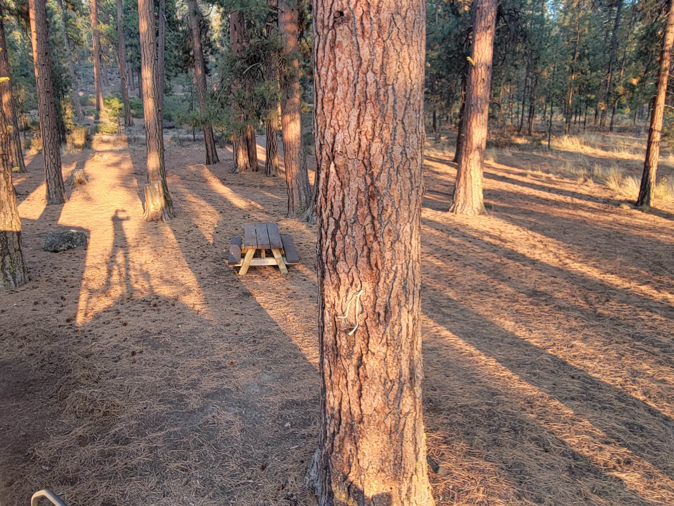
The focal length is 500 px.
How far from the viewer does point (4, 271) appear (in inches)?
235

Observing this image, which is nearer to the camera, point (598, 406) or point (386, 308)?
point (386, 308)

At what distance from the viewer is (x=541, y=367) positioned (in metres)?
4.53

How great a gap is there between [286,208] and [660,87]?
27.3 ft

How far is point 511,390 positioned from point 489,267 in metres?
3.50

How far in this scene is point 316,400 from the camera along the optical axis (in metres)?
3.96

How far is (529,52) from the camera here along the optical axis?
15.5m

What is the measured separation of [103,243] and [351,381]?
6757 mm

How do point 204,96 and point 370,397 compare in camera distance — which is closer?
point 370,397

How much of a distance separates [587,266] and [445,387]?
4237mm

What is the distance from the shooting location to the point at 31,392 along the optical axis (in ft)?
13.0

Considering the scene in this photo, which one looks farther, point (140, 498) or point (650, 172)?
point (650, 172)

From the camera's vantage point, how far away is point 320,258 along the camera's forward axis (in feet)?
8.52

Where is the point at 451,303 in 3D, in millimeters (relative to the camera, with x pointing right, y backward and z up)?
(1379, -6136, -613)

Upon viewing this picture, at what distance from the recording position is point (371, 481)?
8.84 ft

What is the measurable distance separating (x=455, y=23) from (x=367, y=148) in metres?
19.3

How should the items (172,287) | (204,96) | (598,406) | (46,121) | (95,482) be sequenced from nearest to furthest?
1. (95,482)
2. (598,406)
3. (172,287)
4. (46,121)
5. (204,96)

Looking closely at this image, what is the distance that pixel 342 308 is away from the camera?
251cm

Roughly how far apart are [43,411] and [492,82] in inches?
744

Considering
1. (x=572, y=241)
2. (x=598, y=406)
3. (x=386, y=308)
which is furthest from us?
(x=572, y=241)

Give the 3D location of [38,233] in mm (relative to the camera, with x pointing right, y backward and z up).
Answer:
(-5090, -8483, 323)

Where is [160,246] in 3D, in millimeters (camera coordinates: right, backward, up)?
(-2840, -8021, 98)

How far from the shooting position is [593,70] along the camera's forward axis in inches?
1053
